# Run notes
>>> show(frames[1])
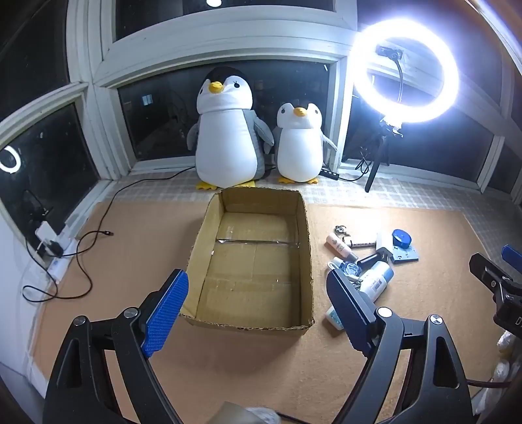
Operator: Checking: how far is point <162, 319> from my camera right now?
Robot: 3.0 in
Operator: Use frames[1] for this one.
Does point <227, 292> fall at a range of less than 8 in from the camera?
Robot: no
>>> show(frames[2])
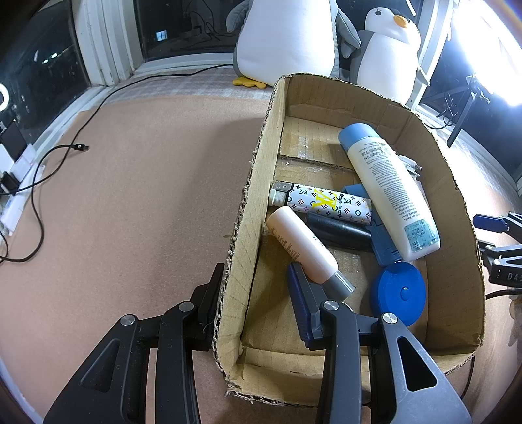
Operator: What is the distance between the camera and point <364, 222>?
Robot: 5.4 in
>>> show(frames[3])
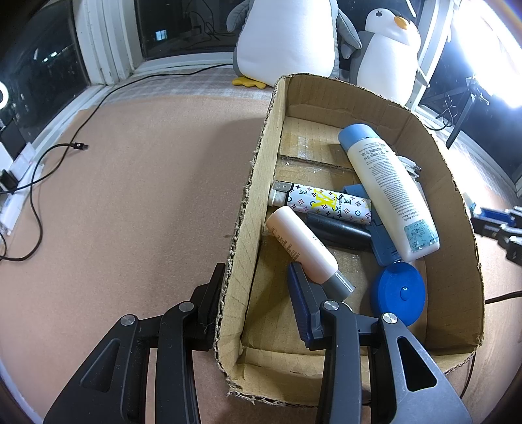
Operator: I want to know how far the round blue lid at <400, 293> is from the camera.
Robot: 4.2 in
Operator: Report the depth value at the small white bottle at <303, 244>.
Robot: 4.6 in
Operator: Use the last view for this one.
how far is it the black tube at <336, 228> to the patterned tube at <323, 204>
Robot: 0.8 in
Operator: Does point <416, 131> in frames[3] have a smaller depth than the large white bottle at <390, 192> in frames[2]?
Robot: no
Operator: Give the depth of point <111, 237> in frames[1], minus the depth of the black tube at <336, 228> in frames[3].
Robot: 10.1 in
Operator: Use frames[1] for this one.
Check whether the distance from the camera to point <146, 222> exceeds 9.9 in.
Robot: yes
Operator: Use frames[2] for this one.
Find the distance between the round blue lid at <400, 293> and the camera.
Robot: 4.2 in
